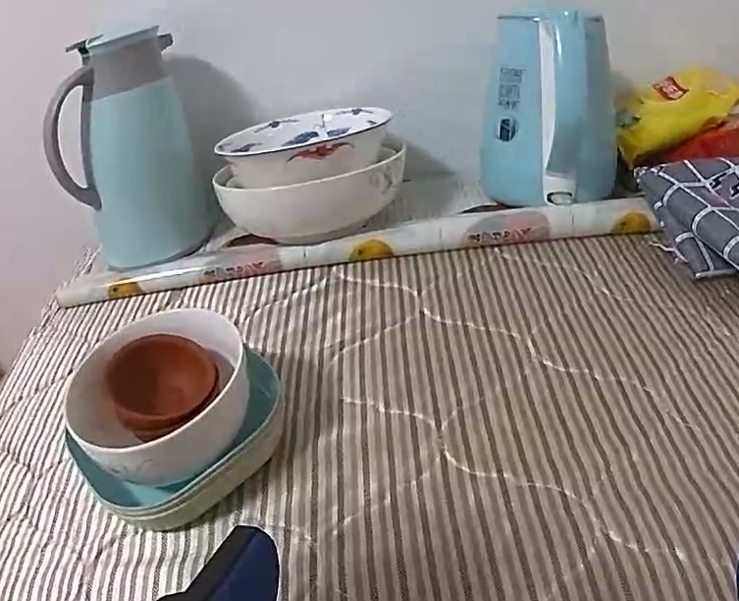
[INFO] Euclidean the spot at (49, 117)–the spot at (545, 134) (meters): 0.475
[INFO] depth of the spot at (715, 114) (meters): 0.561
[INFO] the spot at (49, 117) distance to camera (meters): 0.506
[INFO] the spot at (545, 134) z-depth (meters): 0.536
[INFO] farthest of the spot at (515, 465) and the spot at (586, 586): spot at (515, 465)
